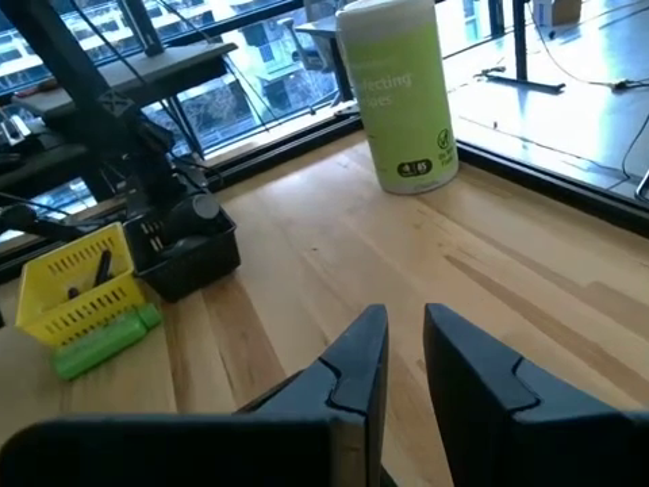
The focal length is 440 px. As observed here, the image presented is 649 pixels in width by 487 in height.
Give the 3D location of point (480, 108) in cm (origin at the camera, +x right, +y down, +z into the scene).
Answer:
(108.5, -93.4, 293.4)

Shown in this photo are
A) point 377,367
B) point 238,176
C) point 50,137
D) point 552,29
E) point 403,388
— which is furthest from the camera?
point 552,29

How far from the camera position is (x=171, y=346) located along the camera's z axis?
43.0cm

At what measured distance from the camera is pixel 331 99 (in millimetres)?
3574

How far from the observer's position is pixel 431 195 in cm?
51.8

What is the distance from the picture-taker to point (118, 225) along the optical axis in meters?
0.572

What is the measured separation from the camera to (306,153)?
758mm

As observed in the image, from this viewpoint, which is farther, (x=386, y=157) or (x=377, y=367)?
(x=386, y=157)

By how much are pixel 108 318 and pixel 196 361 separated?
5.10 inches

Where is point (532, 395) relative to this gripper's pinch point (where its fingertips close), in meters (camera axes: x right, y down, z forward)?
(0.007, 0.003, -0.048)

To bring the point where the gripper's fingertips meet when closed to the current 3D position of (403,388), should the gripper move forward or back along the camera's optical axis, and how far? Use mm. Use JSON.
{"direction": "forward", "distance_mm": 201}

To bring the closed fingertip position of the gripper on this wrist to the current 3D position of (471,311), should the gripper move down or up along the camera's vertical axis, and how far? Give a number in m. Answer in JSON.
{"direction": "down", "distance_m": 0.037}

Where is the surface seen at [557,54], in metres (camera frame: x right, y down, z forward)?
(1.885, -1.529, 3.340)

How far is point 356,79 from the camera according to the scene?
476 mm

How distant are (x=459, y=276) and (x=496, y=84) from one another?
3.348m

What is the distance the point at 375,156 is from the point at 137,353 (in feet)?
1.096

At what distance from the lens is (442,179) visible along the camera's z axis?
1.713ft

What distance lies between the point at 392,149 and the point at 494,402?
0.467 meters

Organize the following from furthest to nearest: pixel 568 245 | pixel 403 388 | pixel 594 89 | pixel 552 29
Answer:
pixel 552 29 → pixel 594 89 → pixel 568 245 → pixel 403 388

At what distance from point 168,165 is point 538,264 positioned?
1.798ft

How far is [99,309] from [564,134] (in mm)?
2481

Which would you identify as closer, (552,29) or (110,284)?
(110,284)

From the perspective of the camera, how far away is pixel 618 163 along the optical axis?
190.9 cm

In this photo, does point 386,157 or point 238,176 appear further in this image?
point 238,176

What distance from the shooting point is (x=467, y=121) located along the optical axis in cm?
282.9

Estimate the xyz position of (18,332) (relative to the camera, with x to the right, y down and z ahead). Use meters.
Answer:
(-0.353, 0.103, 0.542)

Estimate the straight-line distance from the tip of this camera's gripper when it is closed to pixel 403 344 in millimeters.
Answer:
247
